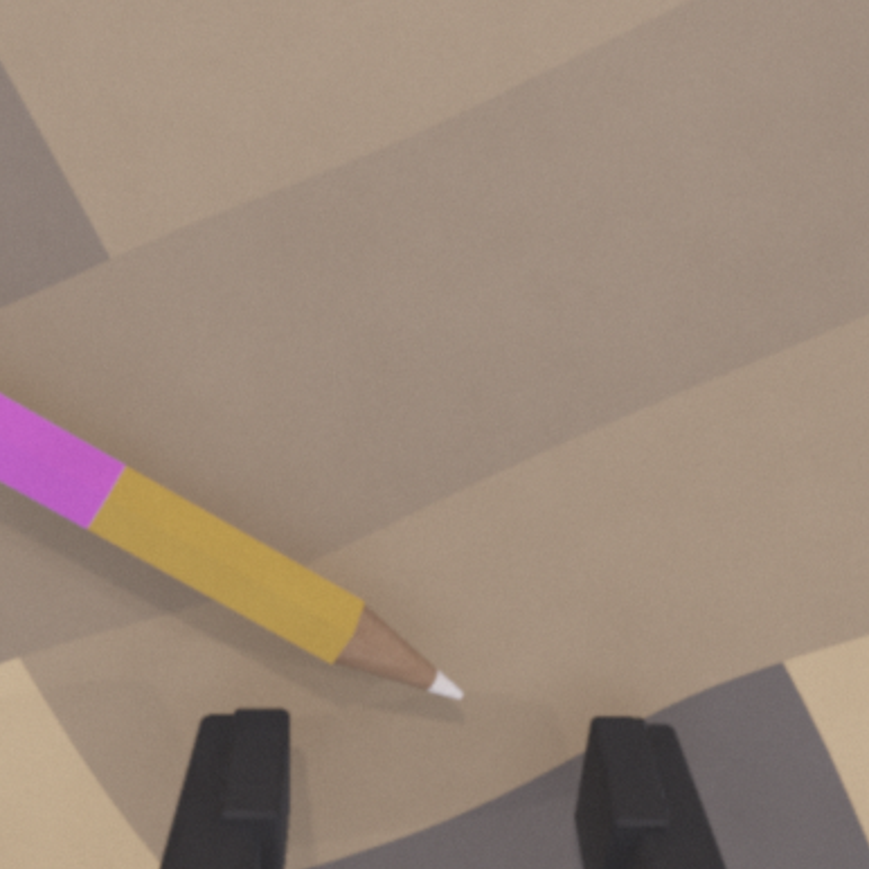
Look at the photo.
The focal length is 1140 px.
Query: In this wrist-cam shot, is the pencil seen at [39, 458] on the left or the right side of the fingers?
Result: left
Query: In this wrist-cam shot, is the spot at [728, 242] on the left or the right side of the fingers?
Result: right
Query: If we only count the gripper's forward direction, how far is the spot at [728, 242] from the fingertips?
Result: 0.016 metres
